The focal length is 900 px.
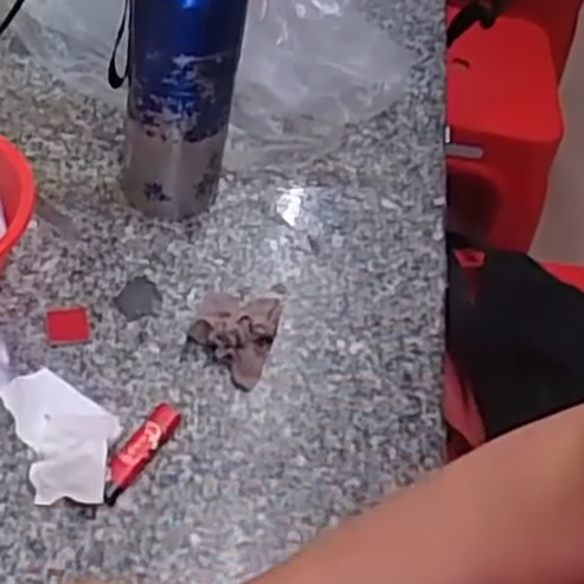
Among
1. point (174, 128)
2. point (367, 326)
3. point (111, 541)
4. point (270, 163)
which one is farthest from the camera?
point (270, 163)

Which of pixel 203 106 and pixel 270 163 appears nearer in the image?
pixel 203 106

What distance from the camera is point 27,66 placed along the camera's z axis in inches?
31.54

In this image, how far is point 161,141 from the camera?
0.66 meters

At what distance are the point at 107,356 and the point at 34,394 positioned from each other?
59 millimetres

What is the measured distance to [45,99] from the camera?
2.584 ft

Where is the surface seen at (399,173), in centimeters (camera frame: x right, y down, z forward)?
(9.4, -10.6, 80.6)

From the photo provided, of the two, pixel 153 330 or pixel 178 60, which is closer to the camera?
pixel 178 60

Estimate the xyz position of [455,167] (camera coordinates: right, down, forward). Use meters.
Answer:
(0.220, -0.171, 1.249)

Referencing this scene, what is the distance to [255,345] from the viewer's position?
65.8 centimetres

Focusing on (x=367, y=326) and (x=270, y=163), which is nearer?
(x=367, y=326)

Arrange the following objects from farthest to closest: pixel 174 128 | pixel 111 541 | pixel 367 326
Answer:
pixel 367 326 > pixel 174 128 > pixel 111 541

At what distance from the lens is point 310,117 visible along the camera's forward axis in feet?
2.60

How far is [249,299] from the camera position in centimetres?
69.3

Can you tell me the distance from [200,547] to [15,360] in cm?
18.1

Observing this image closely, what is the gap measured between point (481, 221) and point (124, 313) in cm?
79.7

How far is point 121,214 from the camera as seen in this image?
0.72 meters

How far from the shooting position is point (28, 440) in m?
0.60

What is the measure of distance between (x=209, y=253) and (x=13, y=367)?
0.18 metres

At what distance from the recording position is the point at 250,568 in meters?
0.59

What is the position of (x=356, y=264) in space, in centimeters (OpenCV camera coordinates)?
(5.1, -2.3, 74.3)

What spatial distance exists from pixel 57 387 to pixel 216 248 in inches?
6.81

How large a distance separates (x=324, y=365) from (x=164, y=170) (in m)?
0.19
